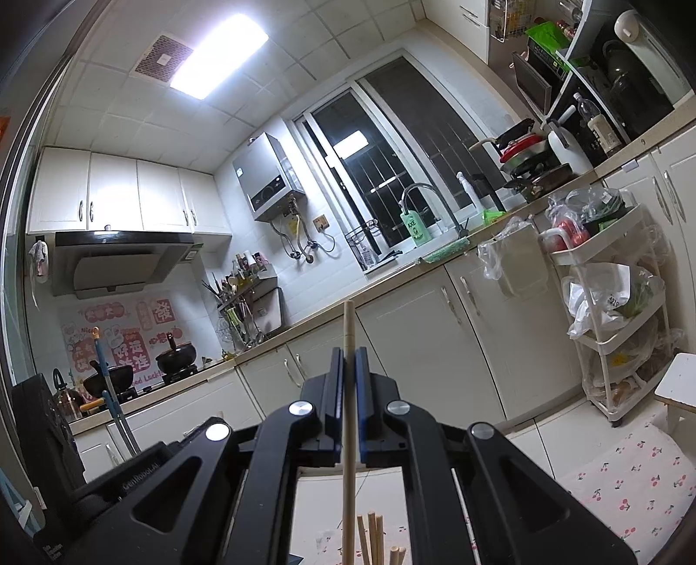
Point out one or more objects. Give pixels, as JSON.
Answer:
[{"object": "white stool", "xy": [679, 383]}, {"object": "cherry-print cloth", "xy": [622, 487]}, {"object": "white trolley", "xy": [609, 330]}, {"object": "upright chopstick", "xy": [348, 413]}]

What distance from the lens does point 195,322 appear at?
1.761 metres

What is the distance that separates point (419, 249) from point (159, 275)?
5.564 ft

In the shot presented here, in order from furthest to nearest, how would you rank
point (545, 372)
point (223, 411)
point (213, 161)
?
point (213, 161), point (223, 411), point (545, 372)

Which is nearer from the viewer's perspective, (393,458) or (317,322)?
(393,458)

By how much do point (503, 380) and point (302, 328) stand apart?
0.839 metres

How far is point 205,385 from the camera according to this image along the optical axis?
106.9 cm

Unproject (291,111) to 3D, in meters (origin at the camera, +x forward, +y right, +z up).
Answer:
(1.693, -0.449, 1.385)

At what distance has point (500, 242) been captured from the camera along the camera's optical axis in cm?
67.4

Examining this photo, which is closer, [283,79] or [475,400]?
[475,400]

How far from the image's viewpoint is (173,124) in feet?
4.008

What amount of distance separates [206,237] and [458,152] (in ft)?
5.913

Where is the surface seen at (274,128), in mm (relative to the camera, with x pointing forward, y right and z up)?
(1700, -573, 1232)

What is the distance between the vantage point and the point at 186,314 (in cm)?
171.0

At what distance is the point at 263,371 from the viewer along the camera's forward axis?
4.039 ft

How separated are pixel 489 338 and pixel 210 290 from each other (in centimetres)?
186.7

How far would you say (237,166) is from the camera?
1634 mm

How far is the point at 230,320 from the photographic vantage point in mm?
1759
